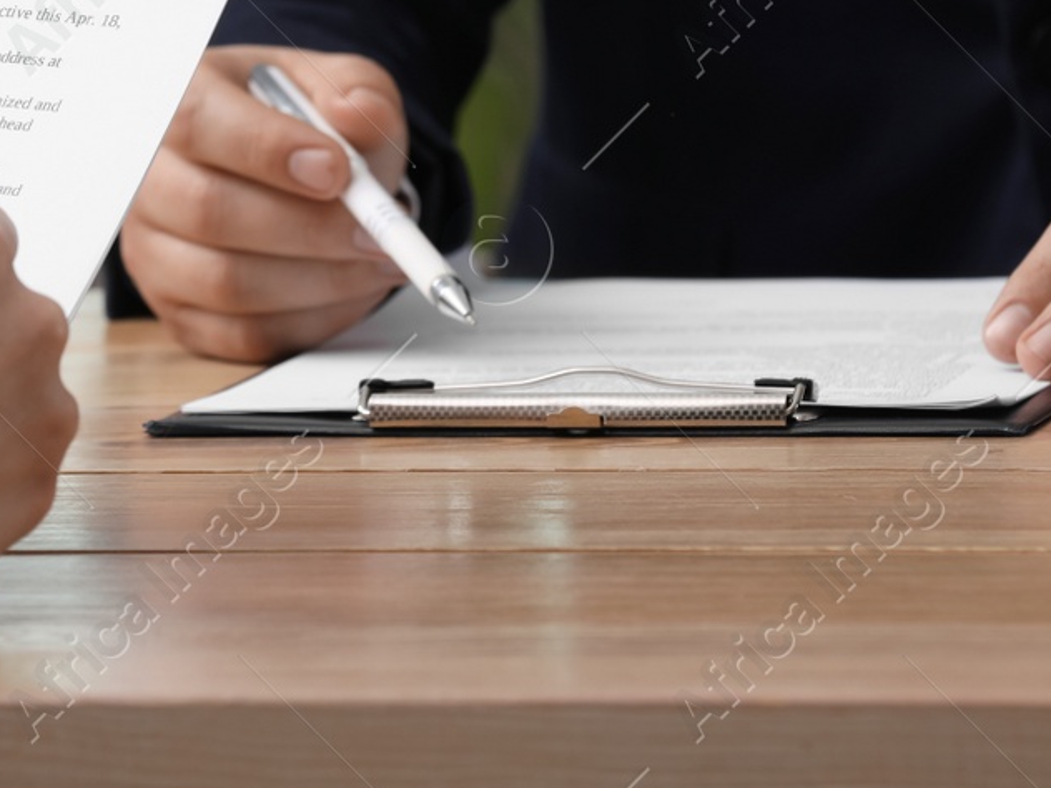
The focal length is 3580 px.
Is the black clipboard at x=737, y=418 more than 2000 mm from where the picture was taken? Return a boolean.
False
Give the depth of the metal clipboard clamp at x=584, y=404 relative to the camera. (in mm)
967 mm.
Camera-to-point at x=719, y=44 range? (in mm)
1358 mm.
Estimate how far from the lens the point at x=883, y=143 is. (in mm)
1317 mm.
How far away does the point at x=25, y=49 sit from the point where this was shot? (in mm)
919 mm.
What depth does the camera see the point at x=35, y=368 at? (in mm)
858 mm.
